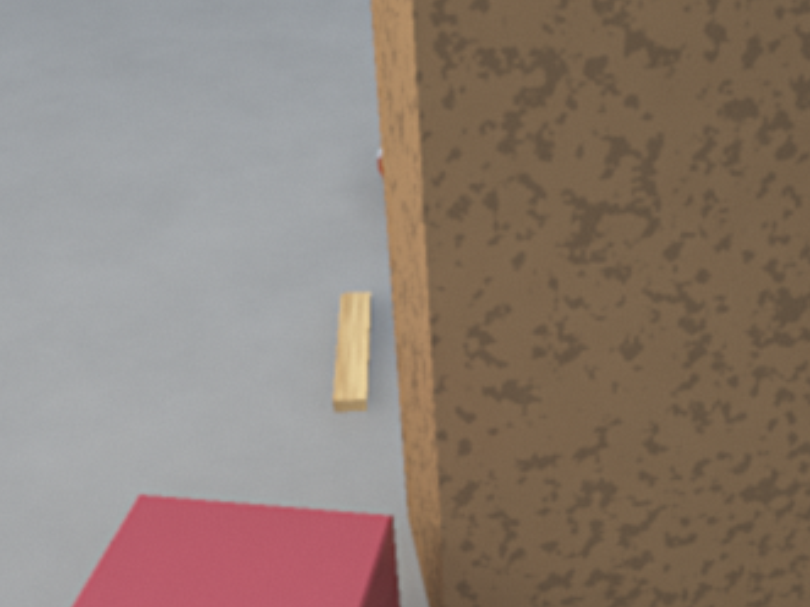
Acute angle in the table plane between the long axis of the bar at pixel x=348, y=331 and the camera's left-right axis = 90 deg
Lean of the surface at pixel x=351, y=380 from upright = 90 deg
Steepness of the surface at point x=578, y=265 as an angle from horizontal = 90 deg
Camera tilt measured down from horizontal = 31 deg
